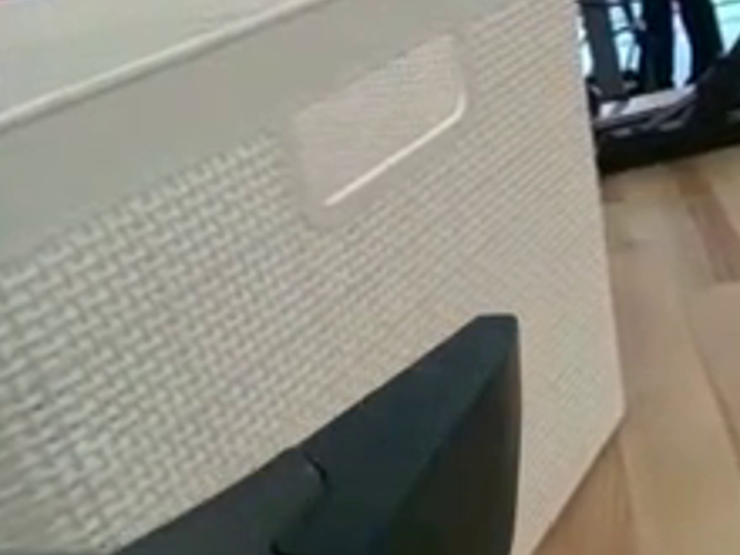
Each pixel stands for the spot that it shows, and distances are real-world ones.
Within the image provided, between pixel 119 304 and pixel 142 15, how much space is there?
34.6cm

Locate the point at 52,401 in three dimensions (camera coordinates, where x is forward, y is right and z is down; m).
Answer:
(0.230, -0.059, 0.023)

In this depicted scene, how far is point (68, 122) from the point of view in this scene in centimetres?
22.5

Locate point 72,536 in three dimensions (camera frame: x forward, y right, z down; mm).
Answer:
(242, -57, 51)

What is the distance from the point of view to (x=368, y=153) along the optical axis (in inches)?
13.37

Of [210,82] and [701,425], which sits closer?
[210,82]

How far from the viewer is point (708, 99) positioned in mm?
742

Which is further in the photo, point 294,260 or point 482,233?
point 482,233

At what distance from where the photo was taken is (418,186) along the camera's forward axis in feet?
1.07

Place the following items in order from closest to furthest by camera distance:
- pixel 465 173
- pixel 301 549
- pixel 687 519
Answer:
pixel 301 549
pixel 465 173
pixel 687 519

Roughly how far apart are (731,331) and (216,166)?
32.6 cm

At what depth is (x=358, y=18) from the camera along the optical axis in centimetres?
29.4

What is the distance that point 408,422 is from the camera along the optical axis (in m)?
0.08

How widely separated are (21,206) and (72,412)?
0.04 meters

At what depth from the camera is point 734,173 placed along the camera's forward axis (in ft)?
2.29

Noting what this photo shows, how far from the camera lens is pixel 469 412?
8.3 centimetres

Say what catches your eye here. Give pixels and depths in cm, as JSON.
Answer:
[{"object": "tub", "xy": [35, 331], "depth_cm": 22.5}]

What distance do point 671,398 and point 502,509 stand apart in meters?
0.39
